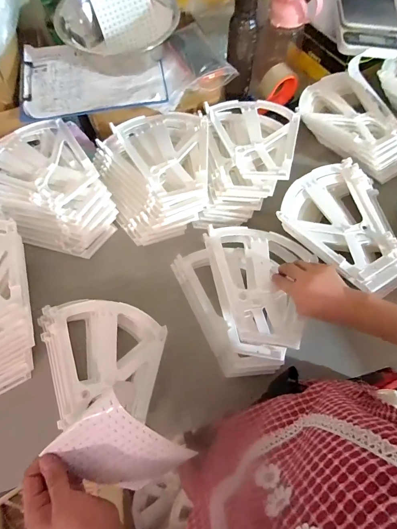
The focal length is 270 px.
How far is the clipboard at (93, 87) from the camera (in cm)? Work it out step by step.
Opposite edges: (20, 84), (165, 81)
True span ~ 31.9 cm
Span in pixels = sqrt((165 - 20)**2 + (84 - 81)**2) = 145 px
Distance from the camera = focal length * true span / span in pixels = 270 * 31.9 / 145 = 59.4 cm
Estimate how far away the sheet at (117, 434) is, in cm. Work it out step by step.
Opposite edges: (40, 455), (196, 452)
True span ~ 20.2 cm
Span in pixels = sqrt((196 - 40)**2 + (455 - 452)**2) = 156 px
Distance from the camera = focal length * true span / span in pixels = 270 * 20.2 / 156 = 35.0 cm
